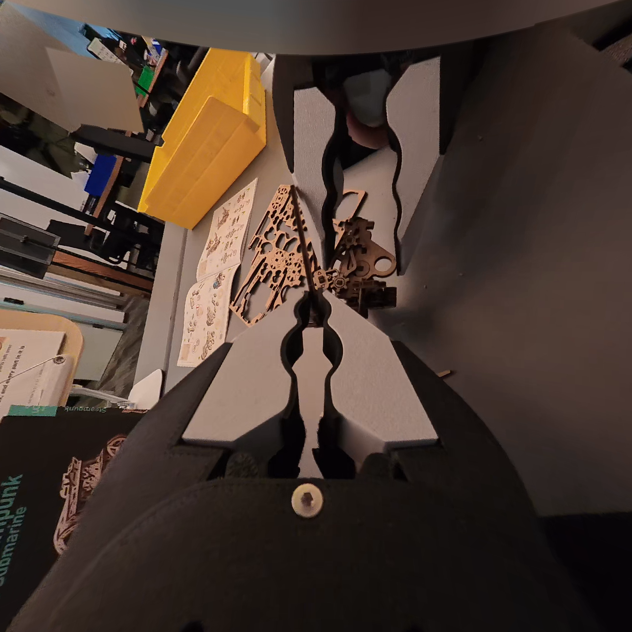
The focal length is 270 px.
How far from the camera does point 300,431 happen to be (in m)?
0.222

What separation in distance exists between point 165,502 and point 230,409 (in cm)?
2.5

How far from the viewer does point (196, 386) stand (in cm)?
7.9

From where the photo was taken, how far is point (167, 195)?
49.5 cm

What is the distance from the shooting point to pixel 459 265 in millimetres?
175

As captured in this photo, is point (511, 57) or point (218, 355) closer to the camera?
point (218, 355)

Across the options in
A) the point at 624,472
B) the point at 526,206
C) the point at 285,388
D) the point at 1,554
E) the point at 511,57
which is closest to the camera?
the point at 285,388

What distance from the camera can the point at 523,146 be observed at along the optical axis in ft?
0.555

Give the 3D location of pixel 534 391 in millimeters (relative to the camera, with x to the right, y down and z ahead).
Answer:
(109, 38, 132)

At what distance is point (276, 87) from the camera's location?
14.8cm

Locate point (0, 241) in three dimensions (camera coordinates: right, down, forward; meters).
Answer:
(-1.967, -0.467, 1.655)

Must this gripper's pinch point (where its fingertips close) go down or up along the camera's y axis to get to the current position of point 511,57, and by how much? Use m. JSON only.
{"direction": "up", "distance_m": 0.173}

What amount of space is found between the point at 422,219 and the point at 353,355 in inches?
3.96

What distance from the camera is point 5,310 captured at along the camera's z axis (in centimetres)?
37.3

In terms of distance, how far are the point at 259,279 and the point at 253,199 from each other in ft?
0.534

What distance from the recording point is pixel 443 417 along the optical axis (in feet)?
0.227

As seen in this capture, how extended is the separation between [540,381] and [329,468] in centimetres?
14.5

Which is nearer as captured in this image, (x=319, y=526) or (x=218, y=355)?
(x=319, y=526)

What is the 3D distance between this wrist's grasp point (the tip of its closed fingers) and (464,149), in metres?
0.161

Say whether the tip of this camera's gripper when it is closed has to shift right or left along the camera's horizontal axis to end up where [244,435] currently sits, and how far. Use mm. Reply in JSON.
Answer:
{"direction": "left", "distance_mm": 17}

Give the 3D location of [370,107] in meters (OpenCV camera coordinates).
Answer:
(0.034, -0.129, 0.164)

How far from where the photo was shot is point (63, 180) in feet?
14.725

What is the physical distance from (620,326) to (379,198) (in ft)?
0.595

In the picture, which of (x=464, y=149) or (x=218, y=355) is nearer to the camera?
(x=218, y=355)

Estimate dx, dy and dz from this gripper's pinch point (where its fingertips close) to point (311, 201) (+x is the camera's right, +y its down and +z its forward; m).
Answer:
(-0.002, -0.054, 0.006)

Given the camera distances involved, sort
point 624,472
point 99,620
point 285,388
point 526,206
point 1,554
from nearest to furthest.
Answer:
point 99,620, point 285,388, point 624,472, point 526,206, point 1,554

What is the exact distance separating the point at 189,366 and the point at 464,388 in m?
0.380
